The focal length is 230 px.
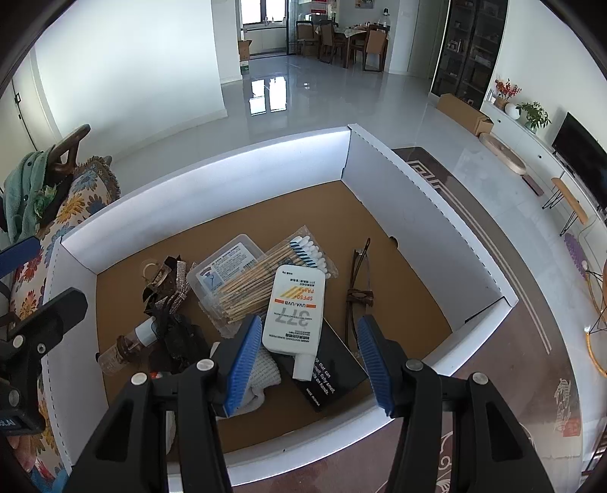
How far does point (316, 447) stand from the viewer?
0.108 metres

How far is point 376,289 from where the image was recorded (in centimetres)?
26.5

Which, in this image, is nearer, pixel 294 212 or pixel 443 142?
pixel 294 212

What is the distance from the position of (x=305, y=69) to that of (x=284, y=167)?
373.1 cm

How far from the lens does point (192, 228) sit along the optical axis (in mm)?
299

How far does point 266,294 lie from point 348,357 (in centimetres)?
9.9

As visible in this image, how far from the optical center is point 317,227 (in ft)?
1.011

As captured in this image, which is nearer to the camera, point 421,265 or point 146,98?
point 421,265

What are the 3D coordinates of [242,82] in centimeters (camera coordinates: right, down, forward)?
(-86.4, -237.4, 236.5)

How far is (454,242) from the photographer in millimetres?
201

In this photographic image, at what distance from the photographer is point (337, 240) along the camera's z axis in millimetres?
299

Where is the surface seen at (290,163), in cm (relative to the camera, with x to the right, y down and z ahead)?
(-2.2, -12.3, 27.9)

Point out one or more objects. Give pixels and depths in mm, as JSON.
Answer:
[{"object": "sunscreen tube", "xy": [294, 315], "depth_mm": 194}, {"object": "white-walled cardboard box", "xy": [417, 178], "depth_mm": 233}]

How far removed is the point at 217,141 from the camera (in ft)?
4.847

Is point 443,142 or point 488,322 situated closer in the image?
point 488,322

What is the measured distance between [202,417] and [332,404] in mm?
187

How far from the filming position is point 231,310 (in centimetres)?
21.4

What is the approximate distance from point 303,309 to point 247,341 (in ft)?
0.356
